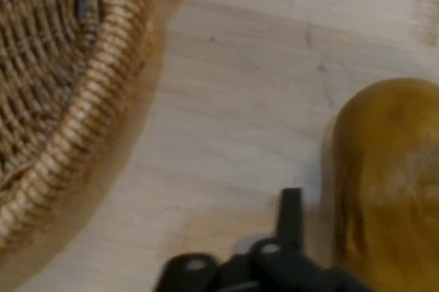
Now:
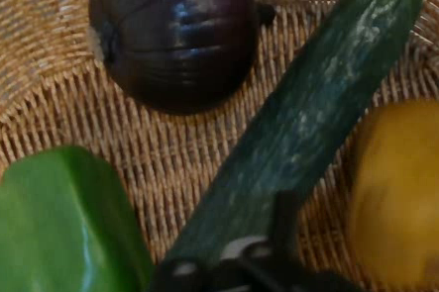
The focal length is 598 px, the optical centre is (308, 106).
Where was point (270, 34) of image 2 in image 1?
out of view
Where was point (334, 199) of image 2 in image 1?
out of view
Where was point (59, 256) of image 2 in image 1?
out of view
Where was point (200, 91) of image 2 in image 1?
out of view
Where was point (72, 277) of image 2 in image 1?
out of view
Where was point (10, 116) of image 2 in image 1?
out of view
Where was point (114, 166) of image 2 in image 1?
out of view
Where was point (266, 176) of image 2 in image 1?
out of view
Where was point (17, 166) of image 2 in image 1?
out of view
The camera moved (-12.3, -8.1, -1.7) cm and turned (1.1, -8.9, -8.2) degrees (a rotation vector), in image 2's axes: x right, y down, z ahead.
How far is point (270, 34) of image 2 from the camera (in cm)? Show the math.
In image 1: out of view, so can't triangulate
Estimated depth ≈ 31.1 cm
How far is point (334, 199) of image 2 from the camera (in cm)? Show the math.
In image 1: out of view, so can't triangulate
Estimated depth ≈ 28.4 cm
